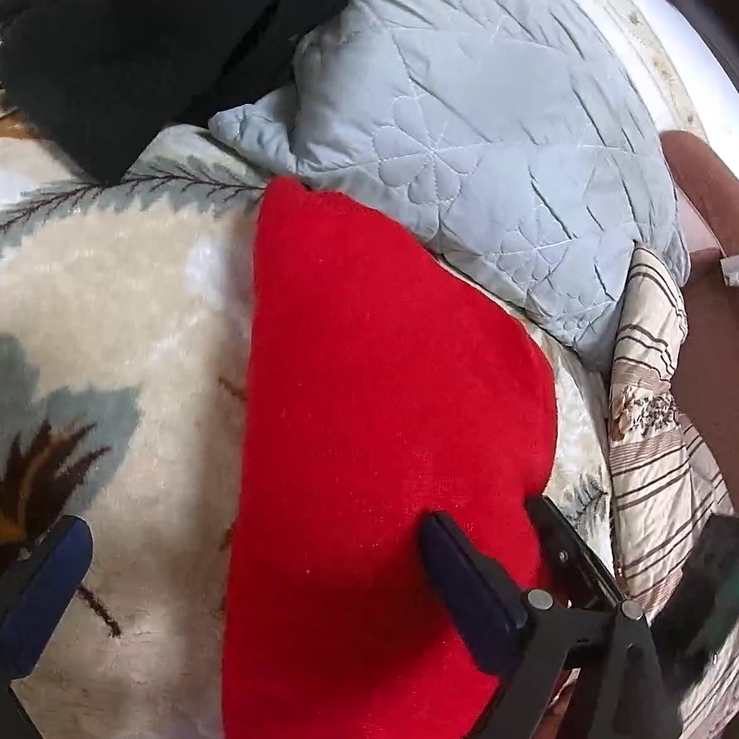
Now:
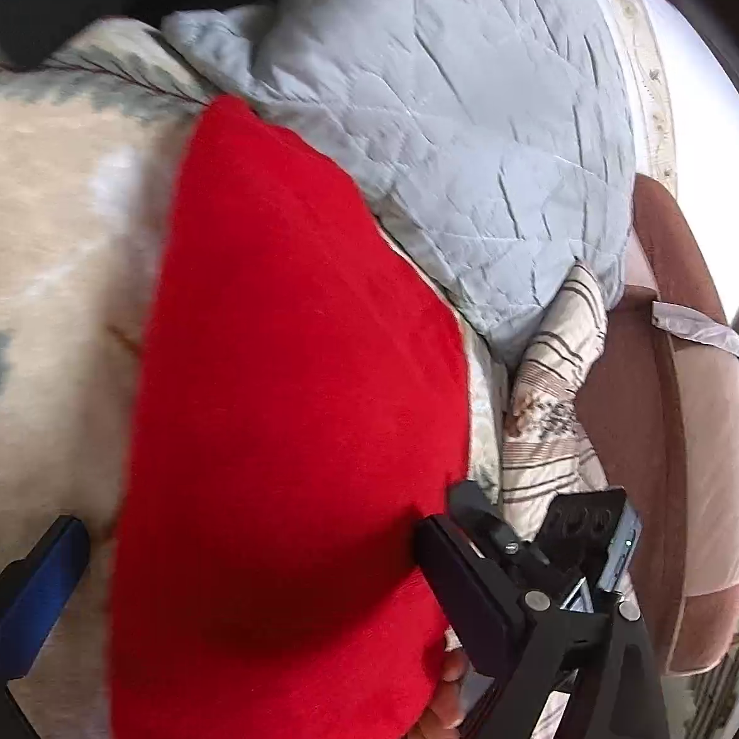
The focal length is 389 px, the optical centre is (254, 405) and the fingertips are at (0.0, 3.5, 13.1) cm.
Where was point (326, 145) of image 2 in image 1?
[374, 201]
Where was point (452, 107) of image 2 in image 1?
[465, 132]
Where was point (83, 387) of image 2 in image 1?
[201, 426]
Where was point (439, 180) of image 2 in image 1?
[479, 204]
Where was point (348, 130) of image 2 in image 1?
[387, 183]
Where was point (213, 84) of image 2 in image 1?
[266, 169]
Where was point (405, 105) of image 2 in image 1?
[426, 146]
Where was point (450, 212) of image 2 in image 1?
[499, 232]
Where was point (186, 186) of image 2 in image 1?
[258, 261]
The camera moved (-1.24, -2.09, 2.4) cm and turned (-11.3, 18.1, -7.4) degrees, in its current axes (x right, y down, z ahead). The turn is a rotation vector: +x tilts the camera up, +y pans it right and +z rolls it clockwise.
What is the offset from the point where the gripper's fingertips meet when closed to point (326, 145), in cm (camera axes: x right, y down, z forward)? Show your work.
In image 1: (374, 201)
Lens distortion: too large to triangulate
Depth by eye ≈ 18.9 cm
Right of the camera ≈ 4.2 cm
Down from the camera ≈ -15.3 cm
From the fingertips = (right, down, depth) - fingertips = (4.2, -15.3, 18.9) - (0.0, 3.5, 13.1) = (4.2, -18.8, 5.8) cm
Is that point where the fingertips would close? no
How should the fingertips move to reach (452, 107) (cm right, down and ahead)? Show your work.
In image 1: (465, 132)
Lens distortion: too large to triangulate
Depth by eye ≈ 16.1 cm
Right of the camera ≈ 12.1 cm
Down from the camera ≈ -18.2 cm
From the fingertips = (right, down, depth) - fingertips = (12.1, -18.2, 16.1) - (0.0, 3.5, 13.1) = (12.1, -21.7, 3.0) cm
Is that point where the fingertips would close? no
